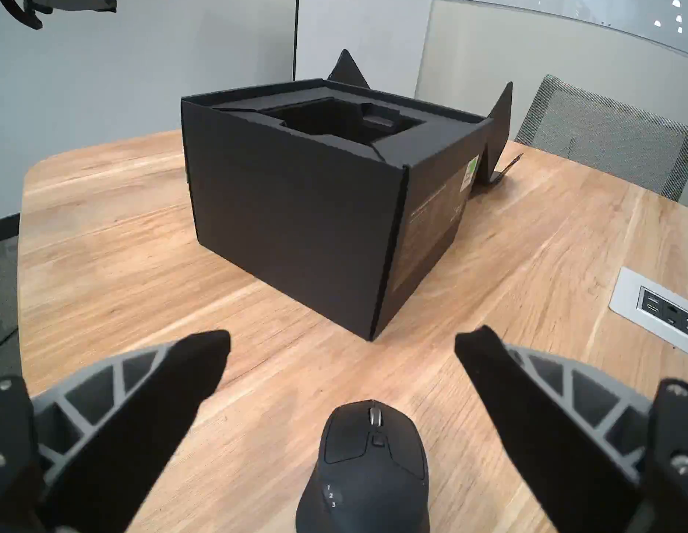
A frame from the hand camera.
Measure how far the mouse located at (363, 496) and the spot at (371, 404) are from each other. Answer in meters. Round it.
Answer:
Best guess: 0.07 meters.
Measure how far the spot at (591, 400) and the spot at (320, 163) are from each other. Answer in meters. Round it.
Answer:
Best guess: 0.21 meters.
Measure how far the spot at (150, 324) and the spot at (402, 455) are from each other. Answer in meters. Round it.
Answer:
Best guess: 0.22 meters.
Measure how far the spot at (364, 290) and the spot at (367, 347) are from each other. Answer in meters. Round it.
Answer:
Best guess: 0.05 meters.
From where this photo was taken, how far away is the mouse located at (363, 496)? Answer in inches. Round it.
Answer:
I'd estimate 7 inches.
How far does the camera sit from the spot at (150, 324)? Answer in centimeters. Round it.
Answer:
Close to 29 centimeters.
